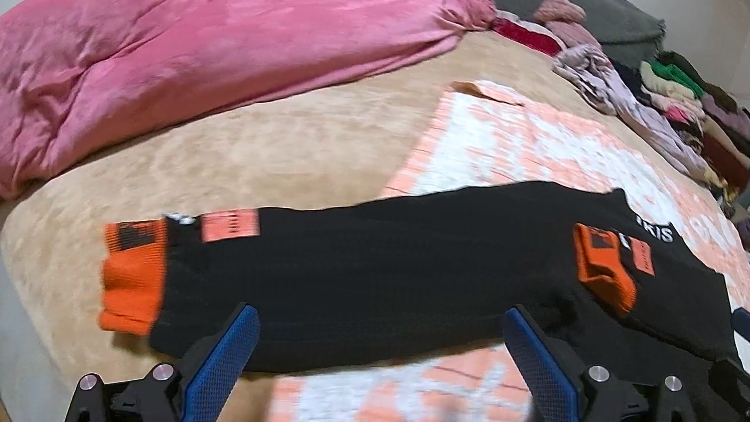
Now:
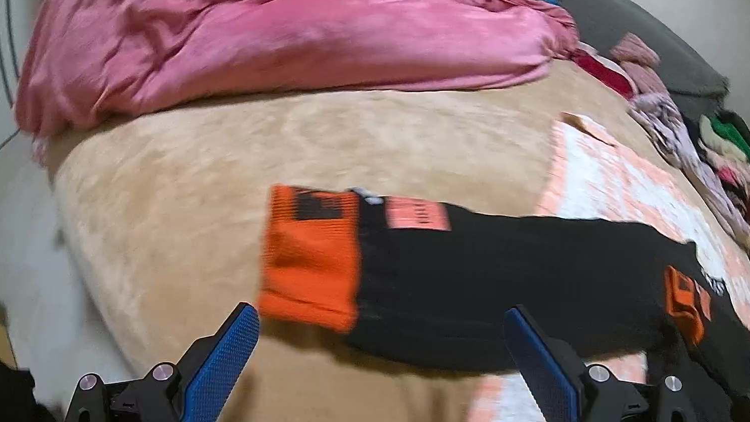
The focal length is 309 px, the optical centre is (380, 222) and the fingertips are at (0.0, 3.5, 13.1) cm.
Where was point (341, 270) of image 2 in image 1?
[148, 287]
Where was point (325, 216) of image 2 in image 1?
[142, 243]
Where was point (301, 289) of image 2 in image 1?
[118, 305]
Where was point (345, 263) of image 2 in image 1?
[151, 281]
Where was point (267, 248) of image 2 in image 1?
[102, 276]
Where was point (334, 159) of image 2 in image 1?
[181, 186]
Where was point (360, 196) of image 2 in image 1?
[171, 220]
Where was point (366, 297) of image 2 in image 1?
[171, 308]
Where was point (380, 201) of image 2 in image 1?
[193, 221]
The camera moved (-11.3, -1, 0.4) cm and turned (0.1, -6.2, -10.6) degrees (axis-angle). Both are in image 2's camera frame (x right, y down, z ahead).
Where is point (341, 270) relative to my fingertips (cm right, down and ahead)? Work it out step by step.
In image 1: (148, 287)
Lens distortion: too large to triangulate
Estimated depth ≈ 16.1 cm
Right of the camera = (x − centre x) × depth ÷ focal length = (341 − 380) × 16.1 ÷ 309 = -2.0 cm
Down from the camera = (y − centre y) × depth ÷ focal length = (270 − 222) × 16.1 ÷ 309 = 2.5 cm
From the fingertips = (right, down, depth) − fingertips = (-2.0, 2.5, 16.1) − (0.0, 3.5, 13.1) = (-2.0, -1.0, 3.0) cm
Would the fingertips close on that exact spot? no
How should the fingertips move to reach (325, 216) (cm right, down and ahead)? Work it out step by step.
In image 1: (142, 243)
Lens distortion: too large to triangulate
Estimated depth ≈ 17.4 cm
Right of the camera = (x − centre x) × depth ÷ focal length = (325 − 380) × 17.4 ÷ 309 = -3.1 cm
Down from the camera = (y − centre y) × depth ÷ focal length = (216 − 222) × 17.4 ÷ 309 = -0.3 cm
From the fingertips = (right, down, depth) − fingertips = (-3.1, -0.3, 17.4) − (0.0, 3.5, 13.1) = (-3.1, -3.8, 4.3) cm
Would the fingertips close on that exact spot? no
